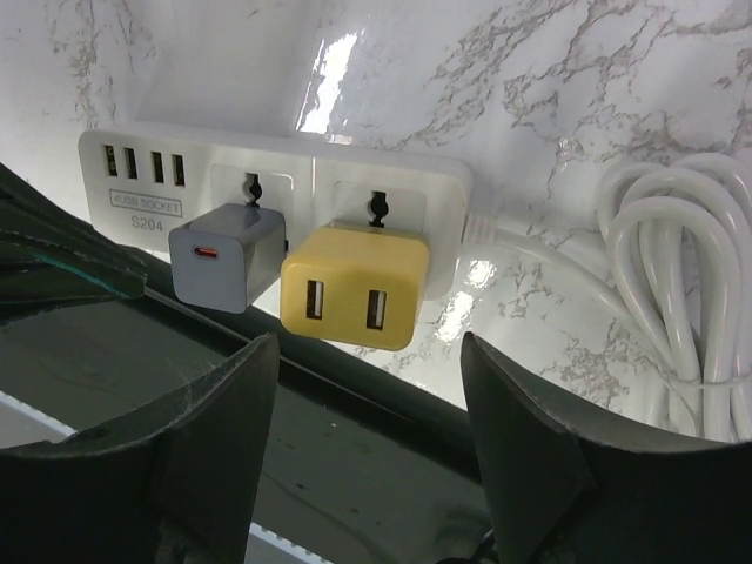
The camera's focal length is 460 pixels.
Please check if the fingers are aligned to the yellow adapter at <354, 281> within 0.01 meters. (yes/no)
No.

